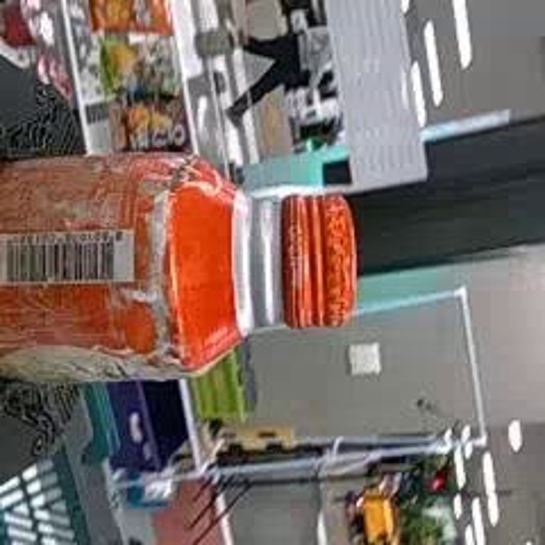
Input: To set a block down between the bottle seen at 71,269 and the ribbed red cap seen at 319,221 in the image, which side of the ribbed red cap seen at 319,221 should it go on, right or left?
Output: Left.
Input: If a crop box centered on the bottle seen at 71,269 were slid until it was centered on the ribbed red cap seen at 319,221, would it slide right or left?
Output: Right.
